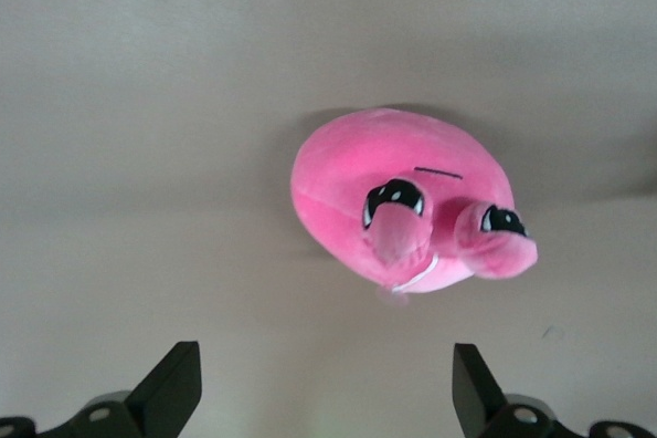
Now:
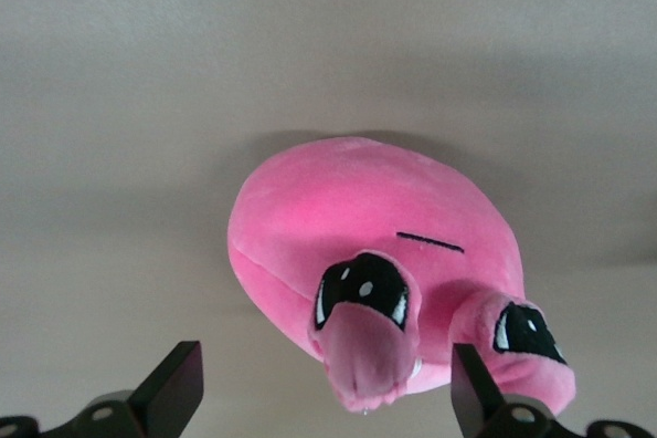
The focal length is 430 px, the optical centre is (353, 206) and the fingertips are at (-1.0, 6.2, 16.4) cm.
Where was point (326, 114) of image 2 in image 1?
[356, 94]
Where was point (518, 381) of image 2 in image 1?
[497, 247]
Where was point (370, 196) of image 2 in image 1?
[394, 144]
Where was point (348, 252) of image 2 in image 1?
[382, 181]
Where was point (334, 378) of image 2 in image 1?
[380, 251]
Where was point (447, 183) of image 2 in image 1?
[449, 133]
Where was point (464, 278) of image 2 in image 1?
[463, 195]
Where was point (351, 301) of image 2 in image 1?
[387, 202]
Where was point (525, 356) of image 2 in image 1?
[501, 232]
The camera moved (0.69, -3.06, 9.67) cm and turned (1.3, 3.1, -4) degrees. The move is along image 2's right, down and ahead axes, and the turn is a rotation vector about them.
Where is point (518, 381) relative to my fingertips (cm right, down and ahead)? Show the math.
Match in image 1: (497, 247)
Lens distortion: small
Corrected for the turn = (497, 247) rotated by (-1.3, -3.1, 4) degrees = (468, 265)
Shift in y = 265 - 381 = -116 px
Pixels from centre = 265 - 206 = 59 px
Depth = (focal length × move down - pixels from centre × move ahead) / shift = (430 × (-3.06) - 59 × 9.67) / (-116) = (-1315.8 - 570.53) / (-116) = -1886.33 / (-116) = 16.3 cm
Right of the camera = (x - centre x) × depth / focal length = (518 - 353) × 16.3 / 430 = 6.3 cm
Down from the camera = (y - centre y) × depth / focal length = (381 - 206) × 16.3 / 430 = 6.6 cm
Offset = (right, down, depth) - fingertips = (6.3, 6.6, 16.3) - (-1.0, 6.2, 16.4) = (7.3, 0.4, -0.1) cm
Between the fingers? no
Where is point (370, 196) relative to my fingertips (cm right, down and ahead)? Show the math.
Match in image 1: (394, 144)
Lens distortion: small
Corrected for the turn = (394, 144) rotated by (-1.3, -3.1, 4) degrees = (374, 156)
Shift in y = 156 - 196 = -40 px
Pixels from centre = 156 - 206 = -50 px
Depth = (focal length × move down - pixels from centre × move ahead) / shift = (430 × (-3.06) - (-50) × 9.67) / (-40) = (-1315.8 - (-483.5)) / (-40) = -832.3 / (-40) = 20.8 cm
Right of the camera = (x - centre x) × depth / focal length = (370 - 353) × 20.8 / 430 = 0.8 cm
Down from the camera = (y - centre y) × depth / focal length = (196 - 206) × 20.8 / 430 = -0.5 cm
Offset = (right, down, depth) - fingertips = (0.8, -0.5, 20.8) - (-1.0, 6.2, 16.4) = (1.8, -6.7, 4.4) cm
Between the fingers? no
